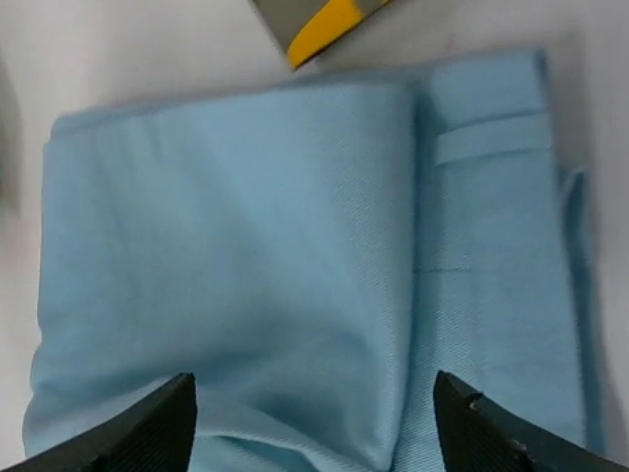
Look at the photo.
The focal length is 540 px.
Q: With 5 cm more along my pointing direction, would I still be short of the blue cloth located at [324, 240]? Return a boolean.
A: true
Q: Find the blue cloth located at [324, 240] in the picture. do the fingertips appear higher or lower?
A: lower
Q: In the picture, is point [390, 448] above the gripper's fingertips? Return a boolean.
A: false
